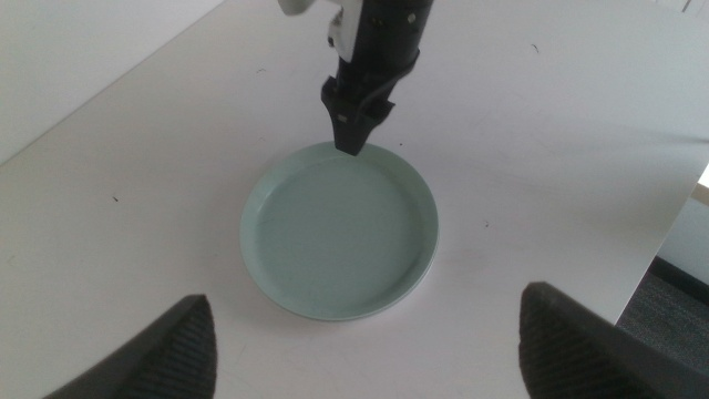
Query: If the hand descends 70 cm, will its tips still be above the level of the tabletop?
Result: no
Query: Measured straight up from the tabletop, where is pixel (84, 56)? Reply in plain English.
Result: It's 7.5 cm up.
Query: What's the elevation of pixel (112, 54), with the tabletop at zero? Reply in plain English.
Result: Its height is 6.0 cm.
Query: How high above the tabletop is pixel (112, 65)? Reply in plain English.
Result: It's 4.8 cm up.
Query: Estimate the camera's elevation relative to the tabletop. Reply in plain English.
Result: It's 42.9 cm up.
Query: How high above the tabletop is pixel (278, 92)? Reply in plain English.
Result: It's 0.0 cm up.
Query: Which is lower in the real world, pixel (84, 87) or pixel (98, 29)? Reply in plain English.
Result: It's pixel (84, 87).
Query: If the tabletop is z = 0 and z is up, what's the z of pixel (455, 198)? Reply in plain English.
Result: Its height is 0.0 cm.
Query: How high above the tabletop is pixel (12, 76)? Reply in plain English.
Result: It's 10.2 cm up.
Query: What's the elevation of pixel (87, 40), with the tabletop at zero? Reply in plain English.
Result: It's 9.1 cm up.
